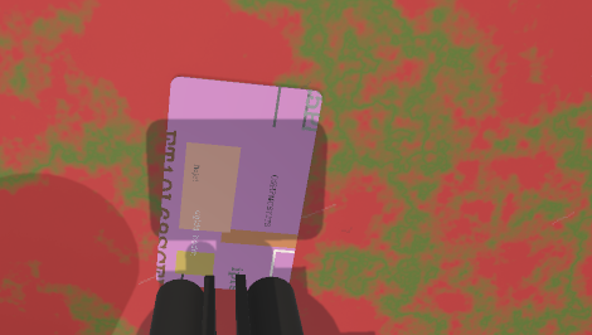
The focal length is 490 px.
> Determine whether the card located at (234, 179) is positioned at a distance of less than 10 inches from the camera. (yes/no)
yes
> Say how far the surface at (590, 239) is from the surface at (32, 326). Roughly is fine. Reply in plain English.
About 9 inches apart.
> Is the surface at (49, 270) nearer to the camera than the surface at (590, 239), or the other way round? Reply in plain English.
The surface at (49, 270) is in front.
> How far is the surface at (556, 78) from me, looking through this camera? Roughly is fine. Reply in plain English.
The depth is 7 inches.
